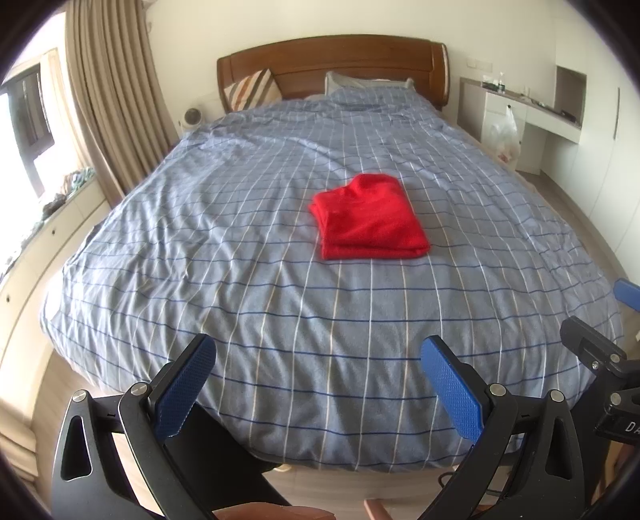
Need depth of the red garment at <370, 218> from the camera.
41.2 centimeters
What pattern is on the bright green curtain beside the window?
The curtain is beige-brown, not green.
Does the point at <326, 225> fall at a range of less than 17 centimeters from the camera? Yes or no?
no
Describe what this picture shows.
A folded red cloth lies on a bed with a blue-grey checked cover and a wooden headboard, with gripper jaws in the foreground, a curtained window on the left and white furniture on the right.
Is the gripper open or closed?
The gripper is open, with its jaws spread wide apart.
